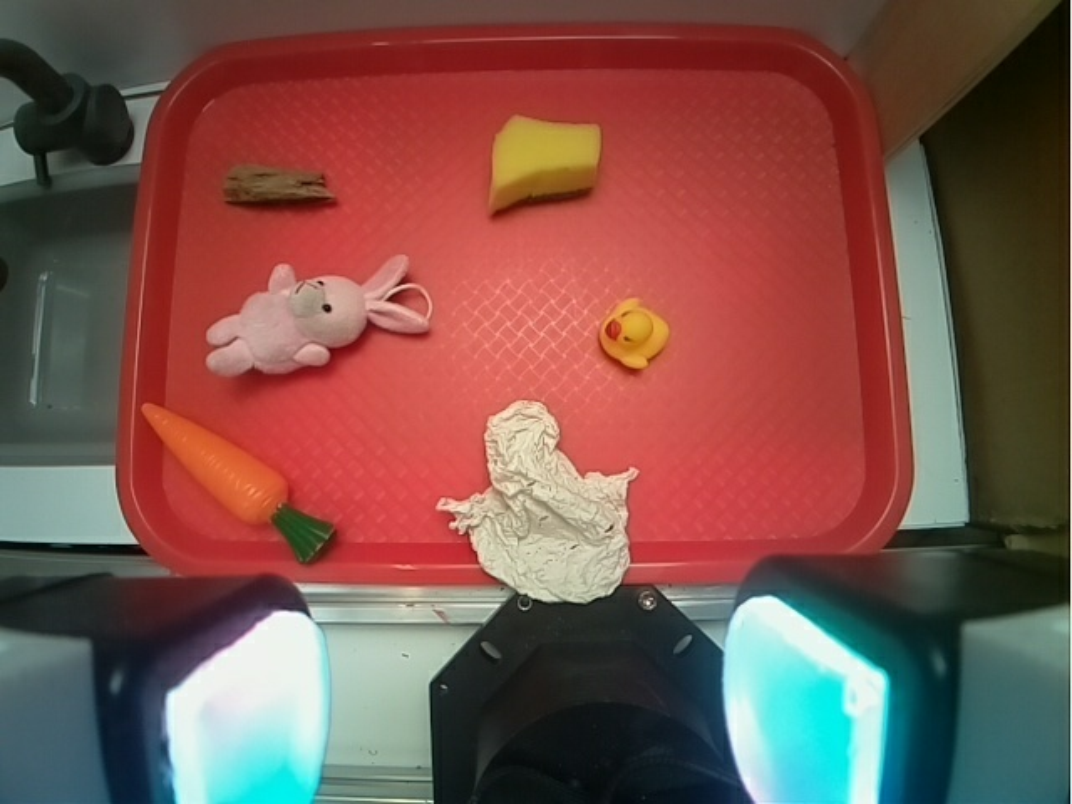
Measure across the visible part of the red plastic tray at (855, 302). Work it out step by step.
Actual size ≈ 43.3 cm
Edge pixels: (128, 308), (899, 302)
Size in pixels = √((899 − 128)² + (308 − 302)²) = 771 px
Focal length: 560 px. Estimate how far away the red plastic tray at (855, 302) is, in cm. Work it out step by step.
Depth = focal length × actual size / size in pixels = 560 × 43.3 / 771 = 31.5 cm
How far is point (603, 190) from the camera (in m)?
0.314
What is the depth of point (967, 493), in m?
0.297
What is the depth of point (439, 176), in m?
0.317
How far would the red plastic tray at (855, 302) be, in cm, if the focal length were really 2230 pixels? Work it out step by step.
Depth = focal length × actual size / size in pixels = 2230 × 43.3 / 771 = 125.2 cm
